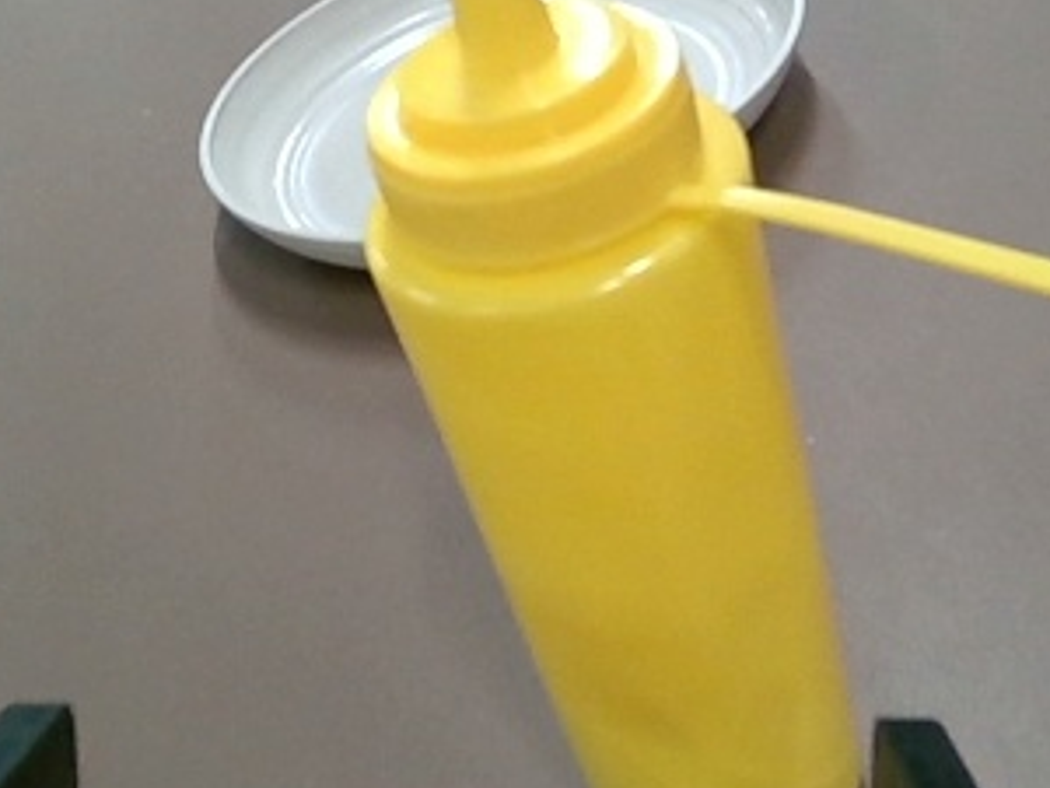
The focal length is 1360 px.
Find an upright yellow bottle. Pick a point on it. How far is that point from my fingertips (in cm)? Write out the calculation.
Where the fingertips would meet: at (486, 744), depth ≈ 16.4 cm
Upright yellow bottle: at (621, 460), depth ≈ 16.1 cm
Ahead = object depth − fingertip depth = 16.1 − 16.4 = -0.3 cm
Right of the fingertips ≈ 1.6 cm
Down from the fingertips ≈ -3.5 cm
Total distance = √(ahead² + right² + down²) = √((-0.3)² + 1.6² + (-3.5)²) = 3.9 cm
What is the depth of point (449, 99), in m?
0.147
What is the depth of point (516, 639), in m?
0.281
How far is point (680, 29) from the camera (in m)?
0.453
